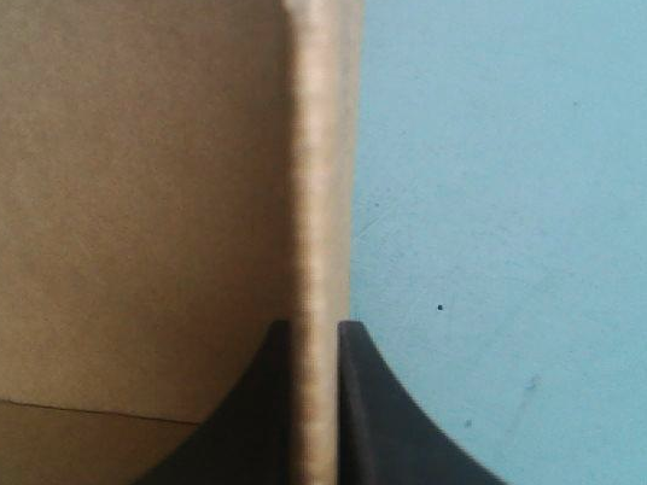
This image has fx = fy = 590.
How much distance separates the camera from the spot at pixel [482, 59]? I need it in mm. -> 318 millimeters
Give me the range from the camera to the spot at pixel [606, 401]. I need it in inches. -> 12.6 inches
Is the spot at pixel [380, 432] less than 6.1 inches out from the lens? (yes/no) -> yes
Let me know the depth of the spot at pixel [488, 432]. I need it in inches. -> 12.2 inches
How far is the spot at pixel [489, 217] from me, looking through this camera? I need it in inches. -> 12.4 inches
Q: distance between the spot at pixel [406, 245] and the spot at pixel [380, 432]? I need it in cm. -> 23.2 centimeters
